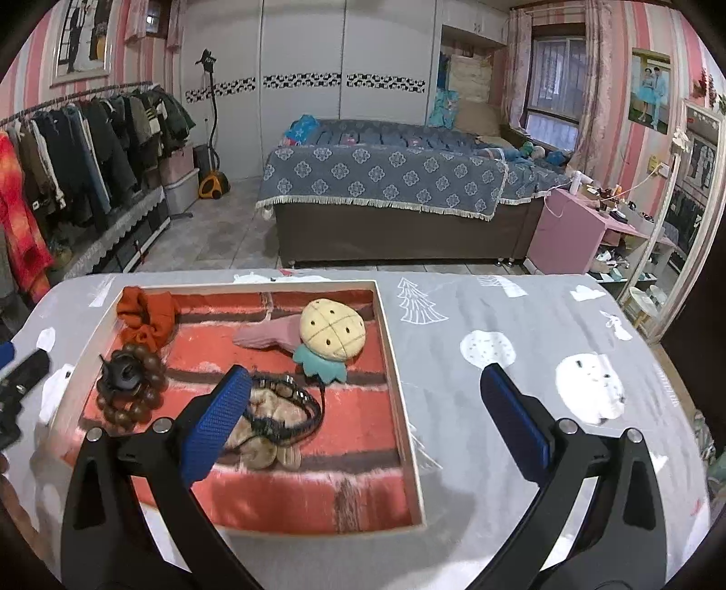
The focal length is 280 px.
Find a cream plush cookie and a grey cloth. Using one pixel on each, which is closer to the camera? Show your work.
Cream plush cookie: pixel (331, 328), depth ≈ 23.9 cm
Grey cloth: pixel (404, 166), depth ≈ 131.2 cm
Compare the depths: 23.9 < 131.2
Closer to the camera: cream plush cookie
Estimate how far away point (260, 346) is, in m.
0.26
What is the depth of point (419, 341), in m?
0.28
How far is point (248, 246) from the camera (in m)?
1.87
